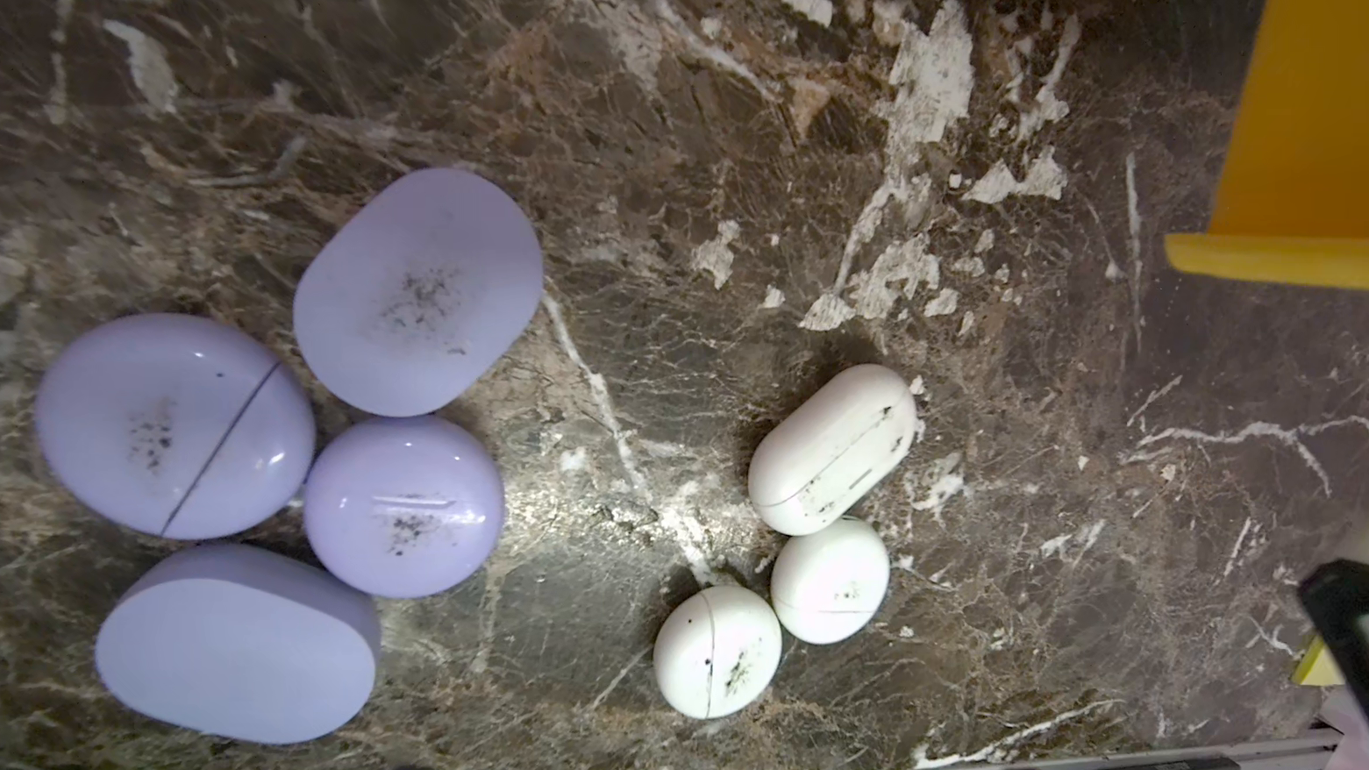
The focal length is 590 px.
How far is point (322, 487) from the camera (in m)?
0.15
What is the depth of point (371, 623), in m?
0.16
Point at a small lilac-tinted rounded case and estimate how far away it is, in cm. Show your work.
Position in the image: (421, 285)
Edge pixels: (327, 386), (512, 201)
Size in pixels = √((512 - 327)² + (386 - 201)²) = 262 px
Real size ≈ 5.8 cm
Distance from the camera = focal length × real size / size in pixels = 590 × 5.8 / 262 = 13.1 cm
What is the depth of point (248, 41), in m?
0.13
